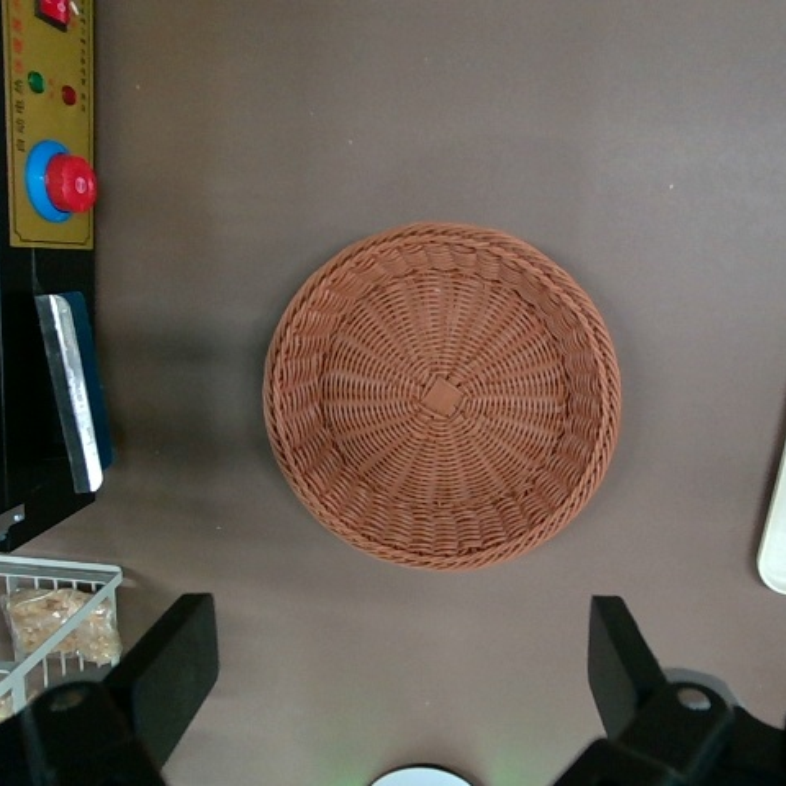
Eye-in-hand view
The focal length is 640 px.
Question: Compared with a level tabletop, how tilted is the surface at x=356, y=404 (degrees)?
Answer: 1

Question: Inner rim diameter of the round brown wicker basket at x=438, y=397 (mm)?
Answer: 273

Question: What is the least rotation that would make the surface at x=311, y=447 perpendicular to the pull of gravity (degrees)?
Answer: 56

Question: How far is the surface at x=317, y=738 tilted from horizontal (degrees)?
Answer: 0

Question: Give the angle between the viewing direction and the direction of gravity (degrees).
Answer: 16

